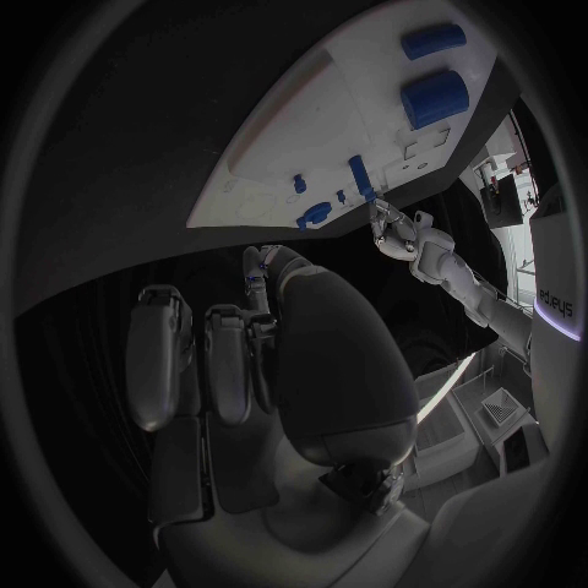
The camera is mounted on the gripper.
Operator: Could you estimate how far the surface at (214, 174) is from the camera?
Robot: about 132 mm
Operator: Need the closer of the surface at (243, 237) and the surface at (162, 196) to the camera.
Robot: the surface at (162, 196)
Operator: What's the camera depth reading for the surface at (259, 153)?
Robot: about 112 mm
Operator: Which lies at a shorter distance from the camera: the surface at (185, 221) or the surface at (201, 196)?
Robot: the surface at (201, 196)
